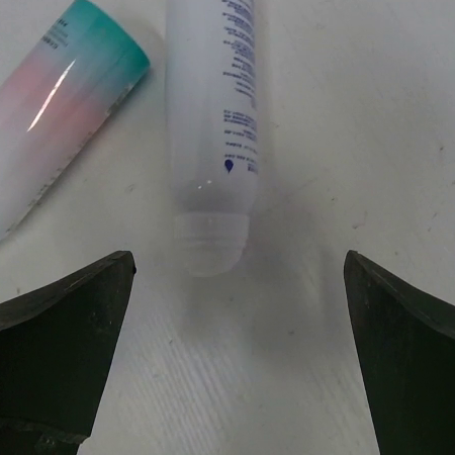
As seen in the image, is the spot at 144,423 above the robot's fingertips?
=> No.
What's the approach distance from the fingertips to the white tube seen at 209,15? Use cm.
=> About 10.0 cm.
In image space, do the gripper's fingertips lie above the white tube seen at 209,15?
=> No.
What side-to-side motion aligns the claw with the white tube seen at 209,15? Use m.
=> 0.014 m to the left.
